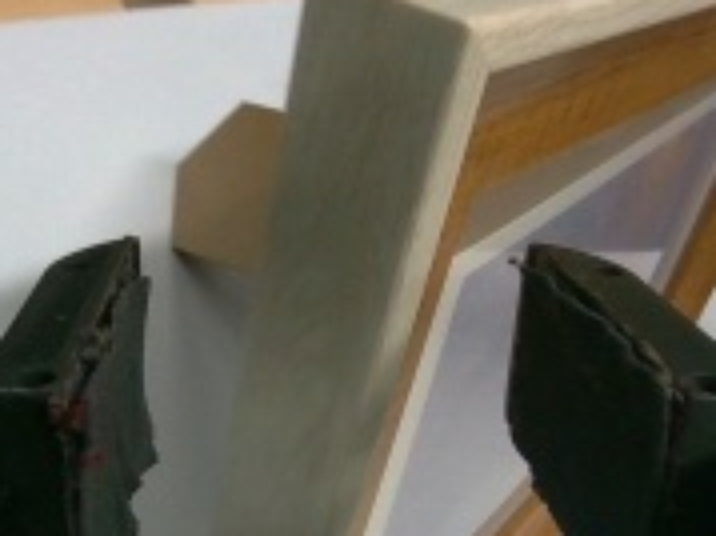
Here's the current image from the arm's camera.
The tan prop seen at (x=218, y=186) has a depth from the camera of 30 centimetres.
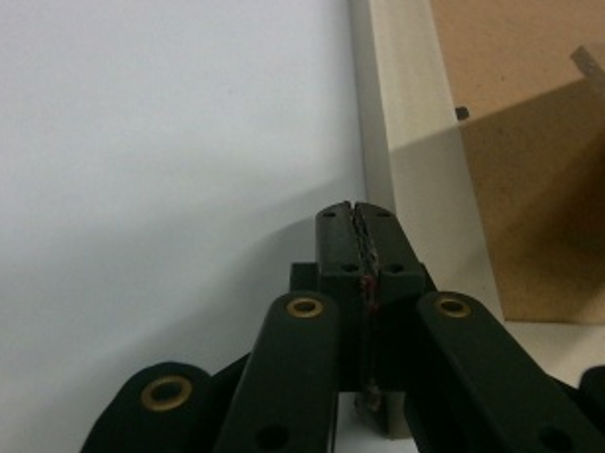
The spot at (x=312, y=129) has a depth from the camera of 14 centimetres.
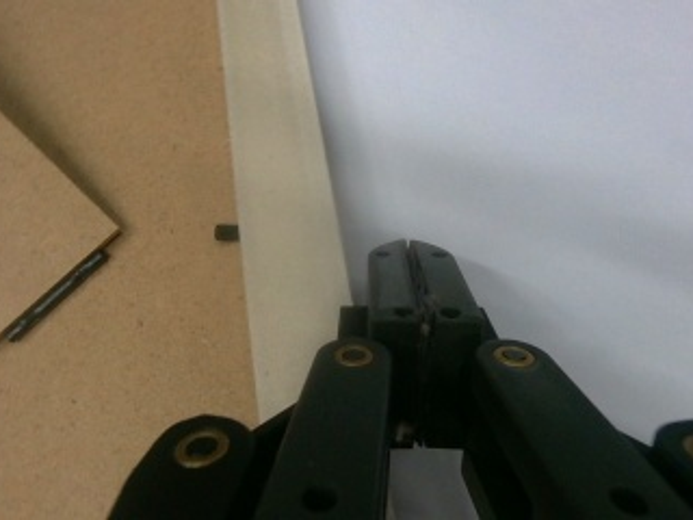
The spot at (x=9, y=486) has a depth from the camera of 13 centimetres.
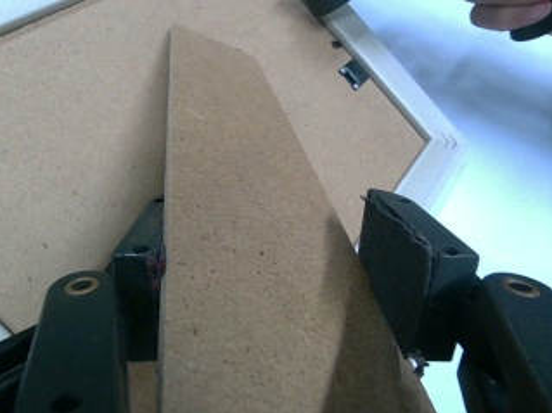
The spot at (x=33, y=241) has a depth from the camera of 13 centimetres.
